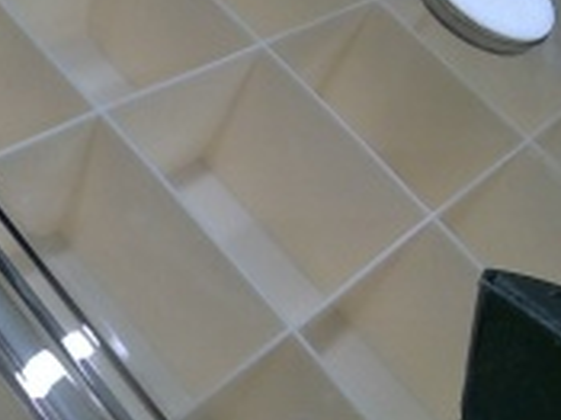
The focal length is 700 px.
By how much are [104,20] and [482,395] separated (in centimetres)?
17.0

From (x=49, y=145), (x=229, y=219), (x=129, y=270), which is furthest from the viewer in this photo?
(x=229, y=219)

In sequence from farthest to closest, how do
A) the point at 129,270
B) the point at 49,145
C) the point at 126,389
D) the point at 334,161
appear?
the point at 334,161, the point at 129,270, the point at 49,145, the point at 126,389

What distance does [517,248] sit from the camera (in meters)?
0.23

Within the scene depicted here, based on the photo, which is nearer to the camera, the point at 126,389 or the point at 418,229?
the point at 126,389

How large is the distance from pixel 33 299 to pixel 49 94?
91mm

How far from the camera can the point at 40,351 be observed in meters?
0.08

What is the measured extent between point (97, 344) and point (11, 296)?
0.01 m

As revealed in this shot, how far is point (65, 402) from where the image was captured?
0.249 ft

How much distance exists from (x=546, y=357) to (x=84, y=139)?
0.11 metres

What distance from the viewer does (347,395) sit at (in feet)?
0.46

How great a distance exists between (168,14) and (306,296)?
92 mm

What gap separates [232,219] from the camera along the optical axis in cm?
21.6

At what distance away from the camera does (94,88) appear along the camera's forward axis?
8.66 inches

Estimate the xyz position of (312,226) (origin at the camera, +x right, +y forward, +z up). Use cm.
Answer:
(0.8, 20.5, -0.5)

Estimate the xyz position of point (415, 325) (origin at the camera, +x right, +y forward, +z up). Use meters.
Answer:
(0.035, 0.196, -0.031)

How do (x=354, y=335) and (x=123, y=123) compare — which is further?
(x=354, y=335)

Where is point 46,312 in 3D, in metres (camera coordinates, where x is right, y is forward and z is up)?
(-0.028, 0.081, -0.012)

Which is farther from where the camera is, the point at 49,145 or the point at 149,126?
the point at 149,126

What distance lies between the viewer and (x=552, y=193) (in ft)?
0.73

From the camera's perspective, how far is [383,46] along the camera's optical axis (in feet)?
0.78

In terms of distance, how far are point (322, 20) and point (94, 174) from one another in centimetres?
8.9

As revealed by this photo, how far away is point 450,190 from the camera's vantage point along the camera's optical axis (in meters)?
0.24
